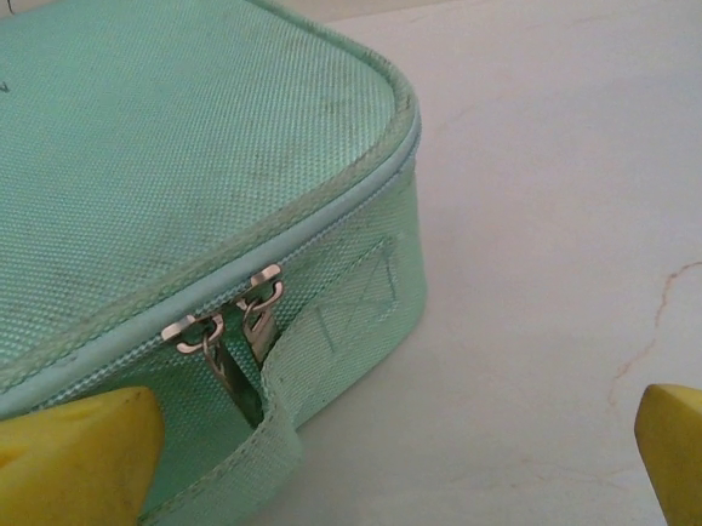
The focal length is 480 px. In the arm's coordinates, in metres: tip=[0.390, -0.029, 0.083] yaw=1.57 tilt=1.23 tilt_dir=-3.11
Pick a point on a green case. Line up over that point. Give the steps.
Green case: pixel (183, 150)
Going straight down, the gripper lands at: (419, 511)
Gap right in the image ~ -0.055 m
Gap up in the image ~ 0.067 m
Image right, in the arm's axes = (cos(yaw), sin(yaw)) = (cos(1.57), sin(1.57)) = (0.001, 1.000)
Image up, in the arm's axes = (-sin(yaw), cos(yaw)) = (-1.000, 0.001)
Move = gap right * image right + gap up * image up = -0.055 * (0.001, 1.000) + 0.067 * (-1.000, 0.001) = (-0.067, -0.055) m
Goal = tip + move = (0.390, -0.029) + (-0.067, -0.055) = (0.323, -0.084) m
Distance to move = sqrt((-0.067)**2 + (-0.055)**2) = 0.087 m
Lined up already (within 0.02 m)? 0.087 >= 0.02, so no
